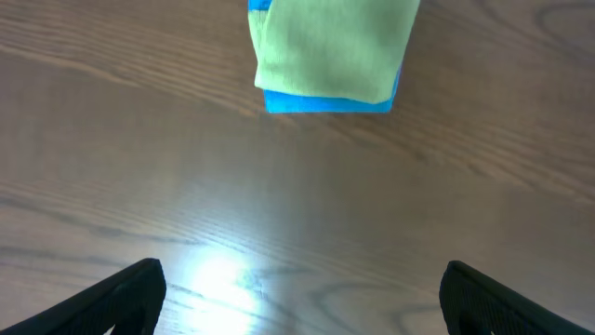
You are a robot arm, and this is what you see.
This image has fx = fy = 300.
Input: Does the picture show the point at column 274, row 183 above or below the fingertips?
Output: above
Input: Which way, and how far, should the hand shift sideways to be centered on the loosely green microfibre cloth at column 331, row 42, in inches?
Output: 1.2 inches to the right
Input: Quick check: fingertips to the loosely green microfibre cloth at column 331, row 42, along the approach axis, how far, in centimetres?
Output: 25.2 centimetres
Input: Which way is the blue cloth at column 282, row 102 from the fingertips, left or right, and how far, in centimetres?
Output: 2.0 centimetres to the left
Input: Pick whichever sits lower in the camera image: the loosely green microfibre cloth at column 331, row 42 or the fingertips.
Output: the fingertips
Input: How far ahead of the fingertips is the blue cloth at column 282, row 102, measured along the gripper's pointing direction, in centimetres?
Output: 28.1 centimetres
